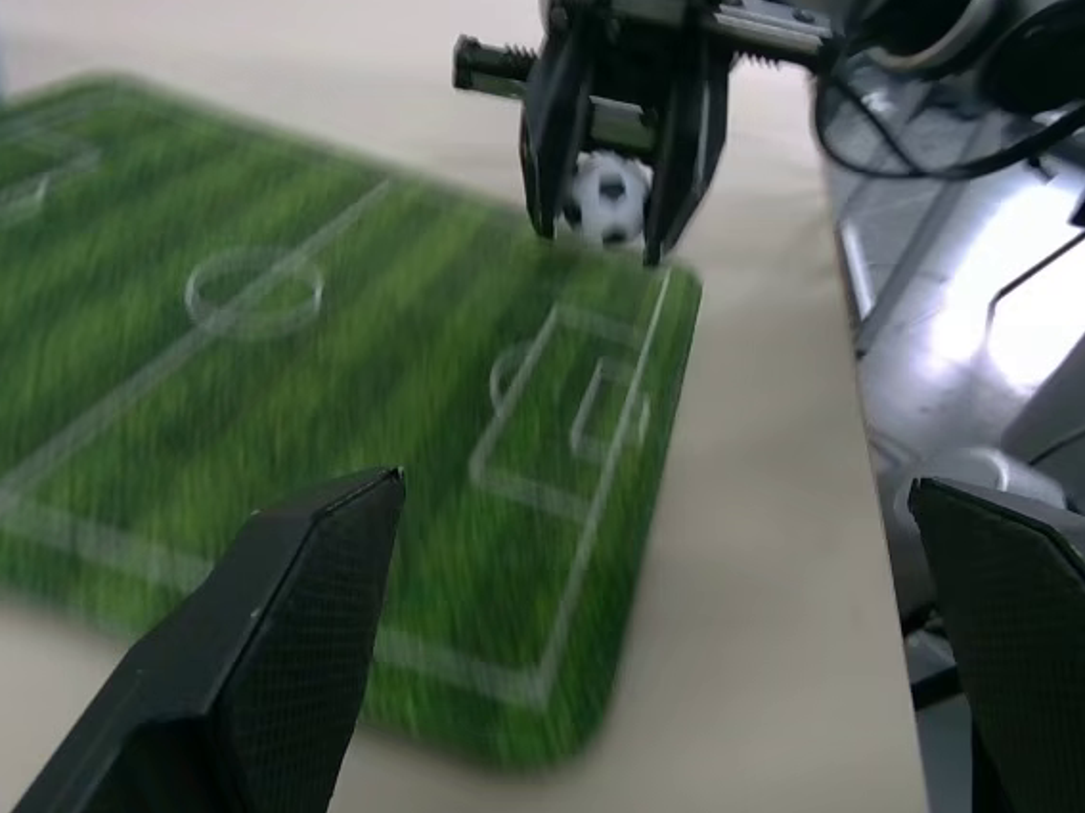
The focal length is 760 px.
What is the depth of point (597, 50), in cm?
21.7
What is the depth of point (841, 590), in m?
0.18
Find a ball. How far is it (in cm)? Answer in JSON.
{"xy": [605, 209], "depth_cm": 24.9}
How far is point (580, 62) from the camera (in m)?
0.22
